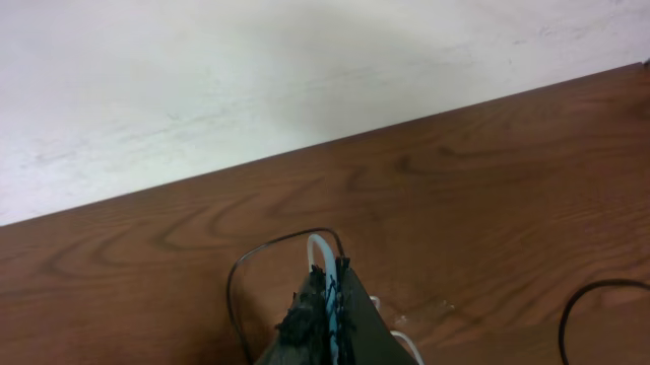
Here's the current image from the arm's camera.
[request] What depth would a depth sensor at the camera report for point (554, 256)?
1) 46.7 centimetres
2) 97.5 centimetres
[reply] 1)
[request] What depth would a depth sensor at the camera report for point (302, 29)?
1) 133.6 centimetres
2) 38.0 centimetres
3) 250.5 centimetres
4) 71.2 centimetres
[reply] 2)
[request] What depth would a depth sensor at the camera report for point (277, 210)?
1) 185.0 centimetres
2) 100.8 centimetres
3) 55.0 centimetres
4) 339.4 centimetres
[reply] 3)
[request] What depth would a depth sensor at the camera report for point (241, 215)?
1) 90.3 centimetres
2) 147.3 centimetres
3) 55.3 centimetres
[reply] 3)
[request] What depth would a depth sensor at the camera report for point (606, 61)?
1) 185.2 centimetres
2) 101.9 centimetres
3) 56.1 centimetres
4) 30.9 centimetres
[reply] 3)
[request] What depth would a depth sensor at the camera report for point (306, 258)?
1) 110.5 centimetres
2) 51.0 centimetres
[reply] 2)
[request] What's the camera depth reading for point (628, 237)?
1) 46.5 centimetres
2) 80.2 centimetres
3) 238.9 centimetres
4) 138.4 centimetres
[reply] 1)
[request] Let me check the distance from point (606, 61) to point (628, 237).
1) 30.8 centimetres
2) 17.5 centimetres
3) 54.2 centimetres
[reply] 1)
